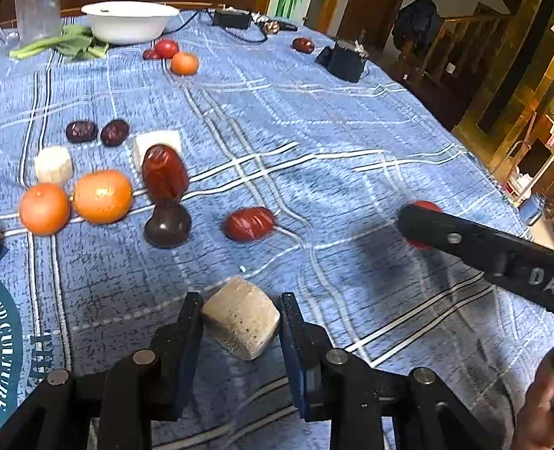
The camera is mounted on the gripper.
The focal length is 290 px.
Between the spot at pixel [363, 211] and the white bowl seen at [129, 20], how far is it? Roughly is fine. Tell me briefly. Around 0.38 m.
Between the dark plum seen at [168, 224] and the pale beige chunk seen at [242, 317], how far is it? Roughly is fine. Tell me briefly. Around 0.07 m.
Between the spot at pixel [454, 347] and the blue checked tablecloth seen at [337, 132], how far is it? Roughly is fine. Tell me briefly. Around 0.23 m.
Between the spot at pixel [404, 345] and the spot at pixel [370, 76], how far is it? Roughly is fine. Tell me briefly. Around 0.44 m.
